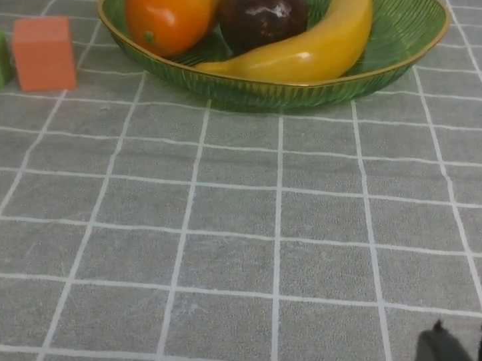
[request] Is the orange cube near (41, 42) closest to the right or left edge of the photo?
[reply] Left
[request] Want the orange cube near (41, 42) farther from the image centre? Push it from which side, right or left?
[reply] Right
